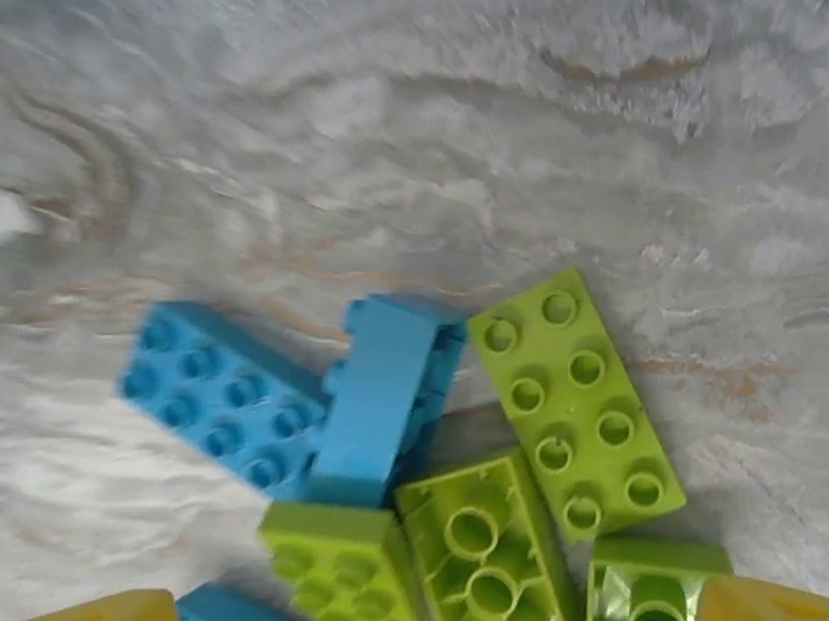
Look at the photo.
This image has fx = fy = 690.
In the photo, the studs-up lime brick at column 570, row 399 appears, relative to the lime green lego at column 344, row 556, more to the right.
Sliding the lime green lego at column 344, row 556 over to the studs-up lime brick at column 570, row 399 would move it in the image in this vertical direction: up.
